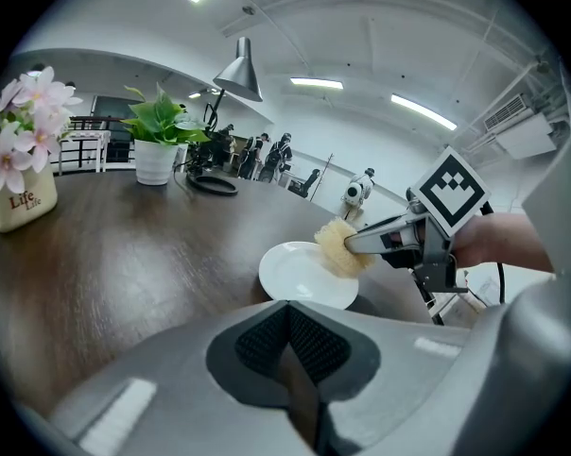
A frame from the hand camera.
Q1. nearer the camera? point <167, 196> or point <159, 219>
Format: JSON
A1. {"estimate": "point <159, 219>"}

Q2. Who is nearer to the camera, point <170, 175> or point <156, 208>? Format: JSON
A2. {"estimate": "point <156, 208>"}

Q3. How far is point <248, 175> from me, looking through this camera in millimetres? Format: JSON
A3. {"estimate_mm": 4226}

